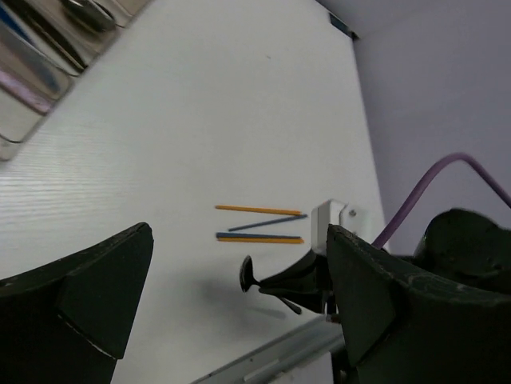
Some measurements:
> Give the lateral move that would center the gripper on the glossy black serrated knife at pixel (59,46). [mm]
left by 194
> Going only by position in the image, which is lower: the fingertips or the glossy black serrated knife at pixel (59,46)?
the fingertips
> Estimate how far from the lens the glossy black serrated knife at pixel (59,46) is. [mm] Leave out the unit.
321
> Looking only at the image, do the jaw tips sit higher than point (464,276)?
yes
